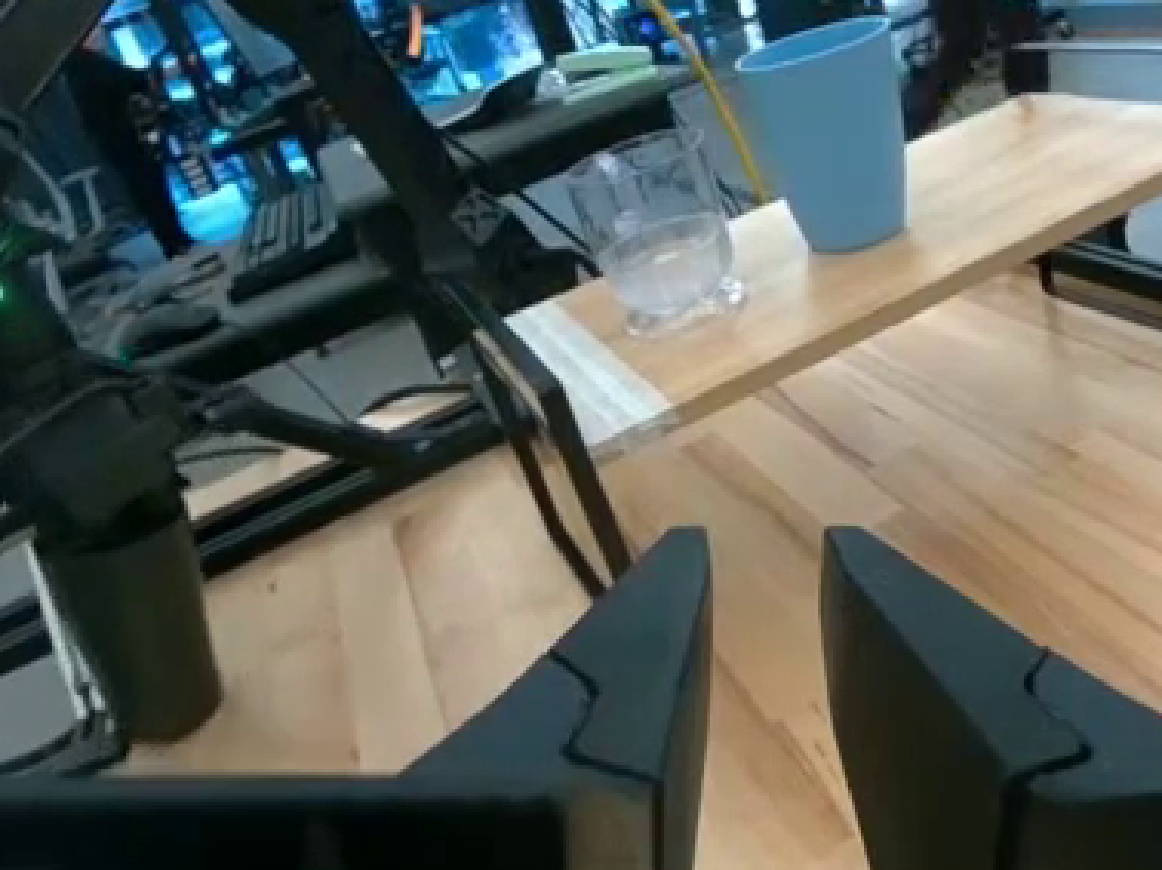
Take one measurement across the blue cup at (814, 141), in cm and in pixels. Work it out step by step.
Physical size ≈ 7.4 cm
Edge pixels: (757, 152), (902, 126)
Apparent size = √((902 - 757)² + (152 - 126)²) = 147 px
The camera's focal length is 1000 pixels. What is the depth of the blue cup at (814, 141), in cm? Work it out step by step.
Depth = focal length × physical size / apparent size = 1000 × 7.4 / 147 = 50.3 cm
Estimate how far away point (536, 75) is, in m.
1.216
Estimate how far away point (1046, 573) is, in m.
0.483
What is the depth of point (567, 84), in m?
1.189
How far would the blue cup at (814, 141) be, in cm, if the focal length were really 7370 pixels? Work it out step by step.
Depth = focal length × physical size / apparent size = 7370 × 7.4 / 147 = 371.0 cm
